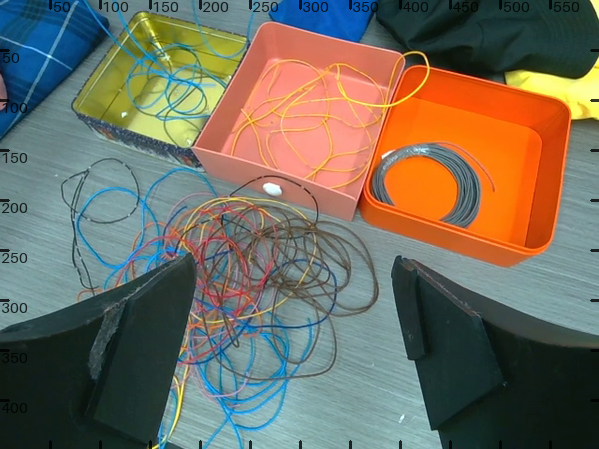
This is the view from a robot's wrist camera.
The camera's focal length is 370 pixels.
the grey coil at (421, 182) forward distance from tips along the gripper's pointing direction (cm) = 23
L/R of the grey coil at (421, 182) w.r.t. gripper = right
